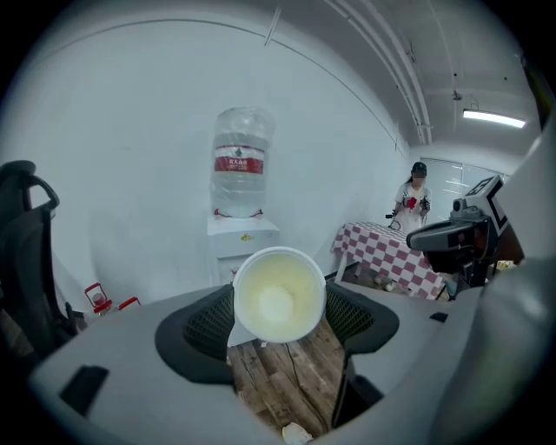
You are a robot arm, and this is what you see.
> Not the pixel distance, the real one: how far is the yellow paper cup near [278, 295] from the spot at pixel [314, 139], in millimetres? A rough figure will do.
about 990 mm
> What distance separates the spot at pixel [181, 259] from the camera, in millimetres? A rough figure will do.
about 606 mm
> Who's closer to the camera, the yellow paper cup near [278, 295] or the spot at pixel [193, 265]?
the yellow paper cup near [278, 295]
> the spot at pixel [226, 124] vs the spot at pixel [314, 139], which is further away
the spot at pixel [314, 139]
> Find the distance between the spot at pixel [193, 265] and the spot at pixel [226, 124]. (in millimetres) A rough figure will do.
about 717 mm
